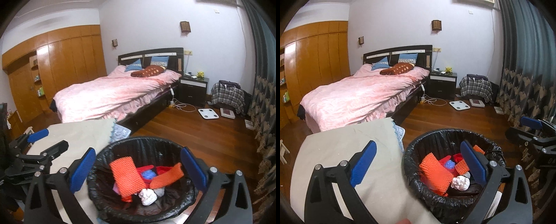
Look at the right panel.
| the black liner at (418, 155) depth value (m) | 0.366 |
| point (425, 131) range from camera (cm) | 120.0 |
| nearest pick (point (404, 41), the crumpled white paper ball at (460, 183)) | crumpled white paper ball at (460, 183) |
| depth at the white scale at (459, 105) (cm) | 171.5 |
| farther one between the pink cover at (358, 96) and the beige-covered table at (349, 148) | pink cover |
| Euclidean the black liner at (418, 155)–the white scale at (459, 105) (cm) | 154.7 |
